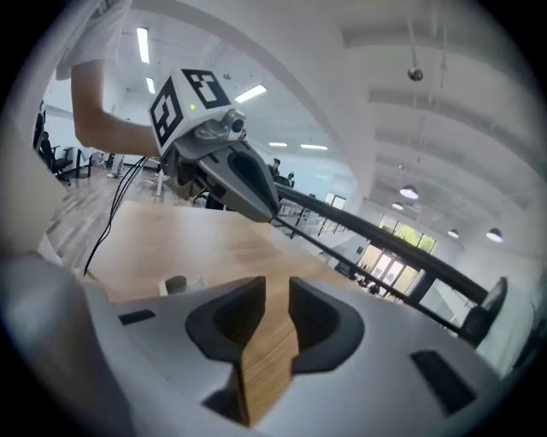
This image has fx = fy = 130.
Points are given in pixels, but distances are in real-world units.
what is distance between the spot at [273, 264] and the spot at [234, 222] Around 37 centimeters, point to point.
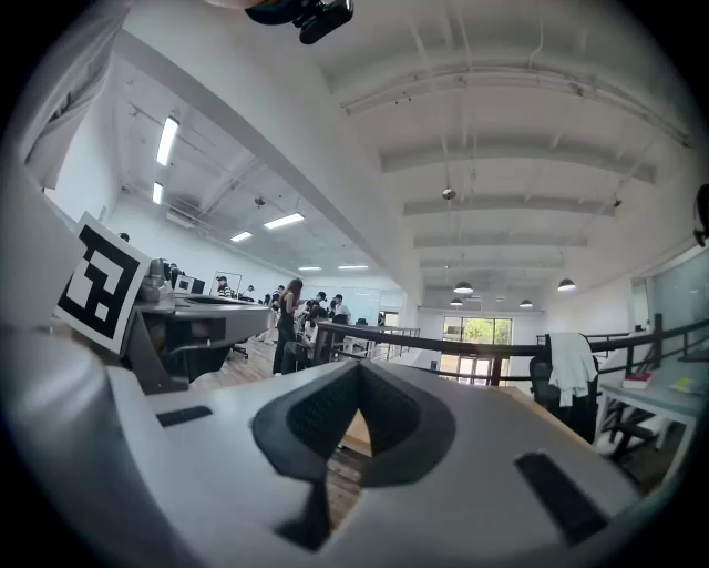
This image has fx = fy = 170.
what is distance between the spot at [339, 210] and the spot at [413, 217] Around 281 centimeters, point to point.
